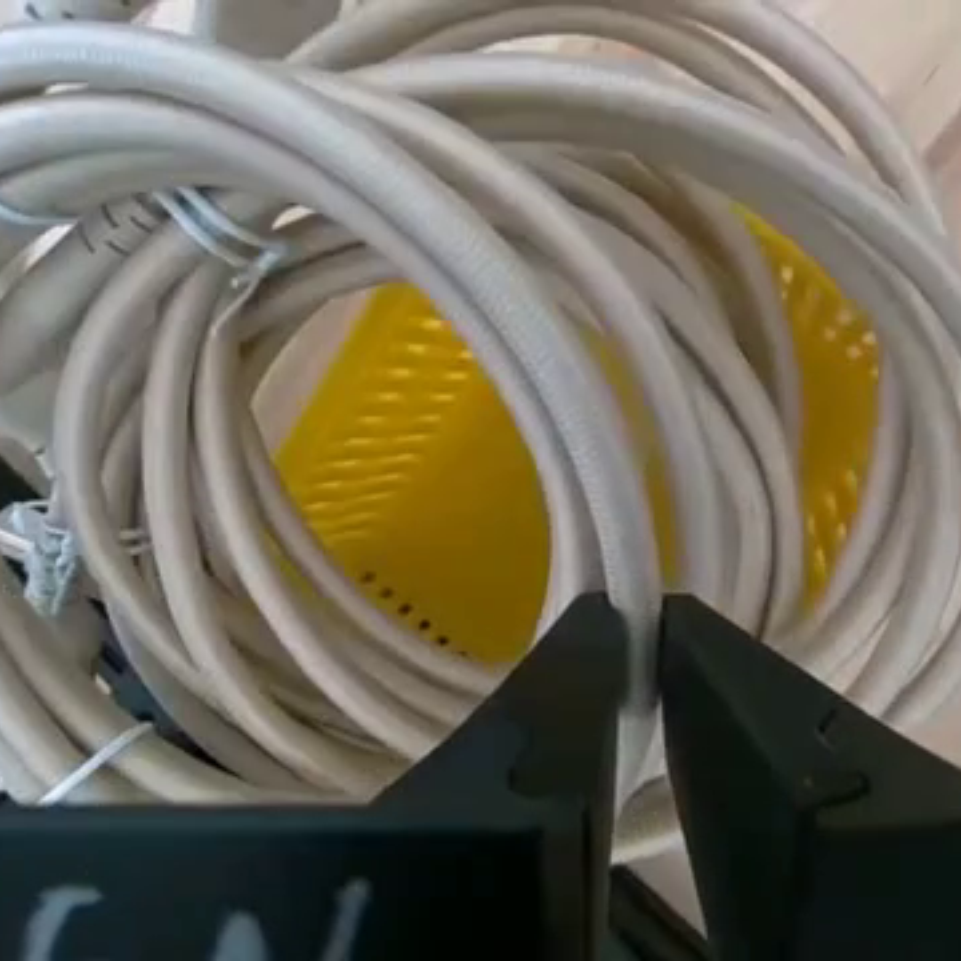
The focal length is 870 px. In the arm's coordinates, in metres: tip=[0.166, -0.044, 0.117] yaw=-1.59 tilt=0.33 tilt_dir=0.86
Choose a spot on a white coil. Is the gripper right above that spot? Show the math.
White coil: at (607, 577)
Going straight down, the gripper lands at: (728, 489)
Gap right in the picture ≈ -0.004 m
Gap up in the picture ≈ 0.009 m, ignoring height (the point only appears below the landing spot because of the viewpoint)
Picture right, in the arm's axes = (cos(yaw), sin(yaw)) = (cos(-1.59), sin(-1.59)) = (-0.019, -1.000)
Picture up, in the arm's axes = (-sin(yaw), cos(yaw)) = (1.000, -0.019)
Move = gap right · picture right + gap up · picture up = -0.004 · (-0.019, -1.000) + 0.009 · (1.000, -0.019) = (0.009, 0.004) m
New position = tip + move = (0.166, -0.044) + (0.009, 0.004) = (0.175, -0.040) m
Distance to move = √(0.009² + 0.004²) = 0.010 m
Lined up (within 0.02 m)? 0.010 < 0.02, so yes
